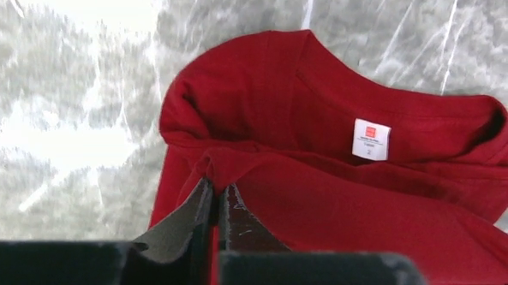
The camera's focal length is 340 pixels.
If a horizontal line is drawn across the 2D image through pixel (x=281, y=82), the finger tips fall below it.
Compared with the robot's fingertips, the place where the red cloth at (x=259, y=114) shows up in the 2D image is higher.
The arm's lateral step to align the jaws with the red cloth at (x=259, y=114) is 2 cm right.
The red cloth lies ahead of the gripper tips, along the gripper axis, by 6 cm.
